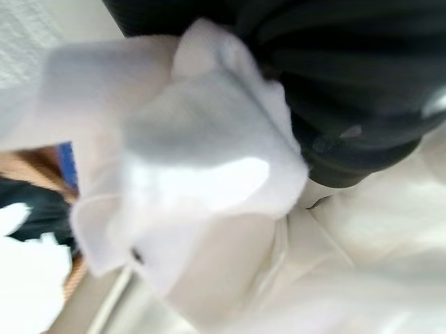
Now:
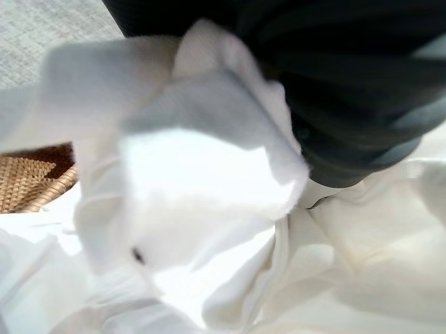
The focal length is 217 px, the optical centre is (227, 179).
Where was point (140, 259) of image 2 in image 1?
on the gripper
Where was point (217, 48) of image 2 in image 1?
moved
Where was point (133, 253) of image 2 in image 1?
on the gripper
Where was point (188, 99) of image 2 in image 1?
moved
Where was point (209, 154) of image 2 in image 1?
out of view
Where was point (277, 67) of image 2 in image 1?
on the gripper
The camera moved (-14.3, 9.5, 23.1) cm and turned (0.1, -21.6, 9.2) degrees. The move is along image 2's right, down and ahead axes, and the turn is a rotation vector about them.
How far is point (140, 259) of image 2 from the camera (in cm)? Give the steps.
Match in image 1: it moves with the camera, so can't triangulate
Depth ≈ 6.5 cm
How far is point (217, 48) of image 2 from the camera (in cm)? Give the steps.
Match in image 1: it moved, so can't triangulate
Depth ≈ 5.7 cm
